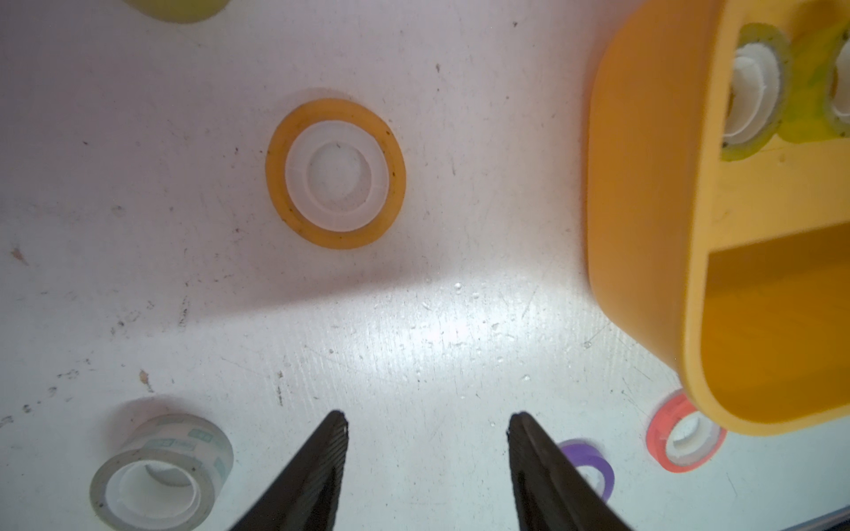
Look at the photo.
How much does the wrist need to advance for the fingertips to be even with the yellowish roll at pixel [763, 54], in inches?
About 3.5 in.
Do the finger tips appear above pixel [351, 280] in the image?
No.
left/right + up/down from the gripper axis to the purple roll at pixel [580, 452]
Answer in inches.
Right: 3.7 in, then down: 3.5 in.
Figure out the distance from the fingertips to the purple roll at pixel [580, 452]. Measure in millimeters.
About 138 mm.
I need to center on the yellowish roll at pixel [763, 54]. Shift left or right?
Right.
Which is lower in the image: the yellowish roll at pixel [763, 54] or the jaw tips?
The jaw tips.
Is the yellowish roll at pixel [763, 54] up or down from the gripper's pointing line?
Up.
